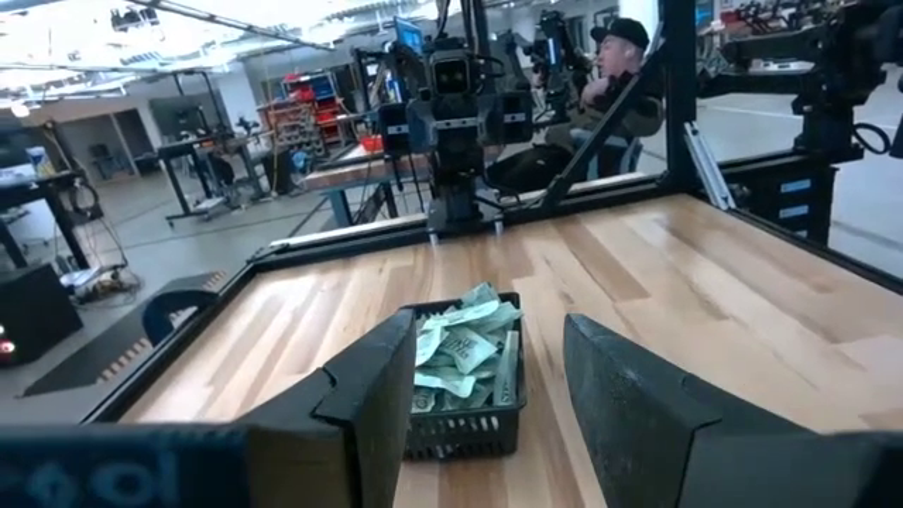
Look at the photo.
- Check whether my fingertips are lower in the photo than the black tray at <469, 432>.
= No.
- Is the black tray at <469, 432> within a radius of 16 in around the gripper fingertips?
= Yes.
